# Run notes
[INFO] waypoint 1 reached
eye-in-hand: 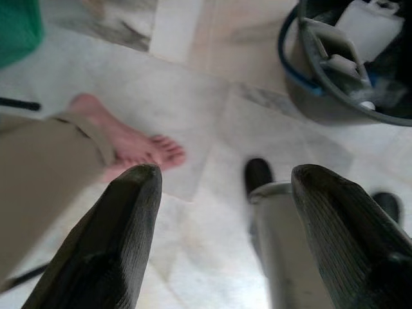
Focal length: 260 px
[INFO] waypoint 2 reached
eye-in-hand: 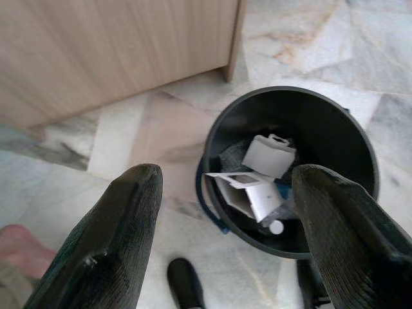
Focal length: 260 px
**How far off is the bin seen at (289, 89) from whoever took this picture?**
48.1 cm

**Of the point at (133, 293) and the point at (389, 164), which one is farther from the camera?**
The point at (389, 164)

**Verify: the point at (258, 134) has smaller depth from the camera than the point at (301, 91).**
Nope

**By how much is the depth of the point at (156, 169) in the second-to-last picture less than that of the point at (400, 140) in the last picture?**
66.5 cm

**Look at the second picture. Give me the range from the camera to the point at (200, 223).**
66.1 cm

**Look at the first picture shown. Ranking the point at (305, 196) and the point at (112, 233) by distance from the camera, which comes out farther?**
The point at (305, 196)

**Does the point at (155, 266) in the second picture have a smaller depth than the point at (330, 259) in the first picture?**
Nope

